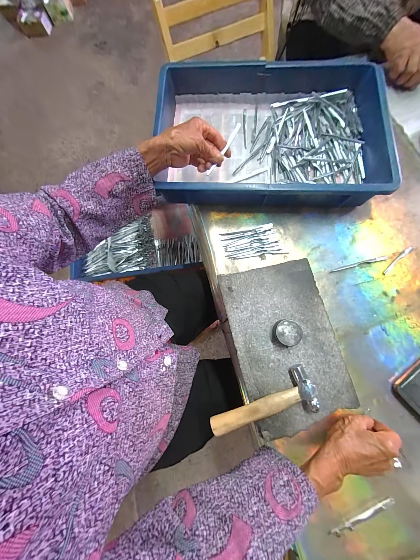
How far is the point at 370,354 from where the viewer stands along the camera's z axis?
36.3cm

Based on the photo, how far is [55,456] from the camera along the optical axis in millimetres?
154

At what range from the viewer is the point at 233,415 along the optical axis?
11.46 inches

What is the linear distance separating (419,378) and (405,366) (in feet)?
0.092

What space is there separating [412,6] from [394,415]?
3.456ft

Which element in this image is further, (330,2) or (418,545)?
(330,2)

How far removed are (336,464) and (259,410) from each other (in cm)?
11.5

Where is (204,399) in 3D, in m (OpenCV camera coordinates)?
(-0.011, 0.255, 0.445)

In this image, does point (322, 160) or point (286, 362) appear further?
point (322, 160)

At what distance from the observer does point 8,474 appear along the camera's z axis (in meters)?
0.127

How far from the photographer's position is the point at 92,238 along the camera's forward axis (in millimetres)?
349

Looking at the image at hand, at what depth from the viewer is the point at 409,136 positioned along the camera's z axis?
46.0 cm

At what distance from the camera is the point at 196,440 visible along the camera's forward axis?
0.415 metres

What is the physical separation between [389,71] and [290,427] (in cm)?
75.9

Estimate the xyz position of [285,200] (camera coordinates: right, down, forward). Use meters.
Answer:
(0.145, -0.153, 0.401)

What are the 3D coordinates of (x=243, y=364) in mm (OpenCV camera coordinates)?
(51, 129, 316)

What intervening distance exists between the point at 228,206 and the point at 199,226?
7.3 centimetres

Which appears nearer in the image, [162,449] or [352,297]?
[162,449]

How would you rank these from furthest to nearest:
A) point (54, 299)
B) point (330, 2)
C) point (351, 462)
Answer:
1. point (330, 2)
2. point (351, 462)
3. point (54, 299)

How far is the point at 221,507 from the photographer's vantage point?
24.8 cm

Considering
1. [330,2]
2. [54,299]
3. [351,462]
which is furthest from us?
[330,2]

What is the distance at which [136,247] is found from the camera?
0.646 m

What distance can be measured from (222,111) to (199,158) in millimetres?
218
